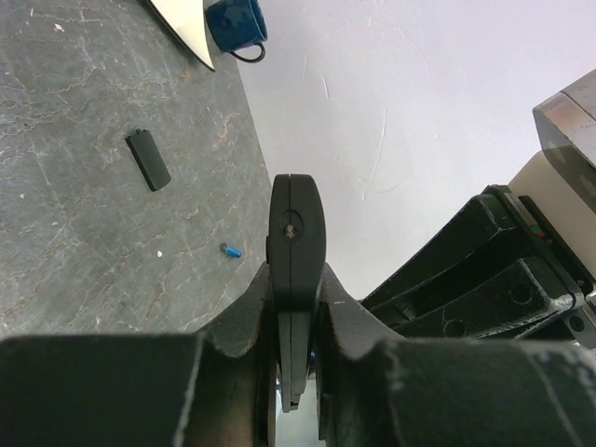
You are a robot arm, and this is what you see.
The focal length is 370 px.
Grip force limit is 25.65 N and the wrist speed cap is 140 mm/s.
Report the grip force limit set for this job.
The grip force limit is 25.65 N.

What depth would a depth sensor at the camera report for the spot at (296, 233) (metres)? No need to be exact. Number only.
0.09

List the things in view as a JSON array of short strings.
["dark blue mug", "cream pointed object with a dark edge", "small black rectangular object", "small blue object", "black gripper", "black and silver mechanical part", "grey mottled surface", "white surface"]

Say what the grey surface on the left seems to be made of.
Stone or a stone-look material

Is the distance from the camera to the surface at (309, 319) smaller than the distance from the camera to the surface at (144, 184)?
yes

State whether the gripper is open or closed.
Appears closed

Find the distance between the surface at (304, 345) and the camera. (Unit: metres) No need to be exact. Number only.
0.10

Which lies at a shorter distance from the camera: the surface at (411, 224) or the surface at (93, 358)?
surface at (93, 358)

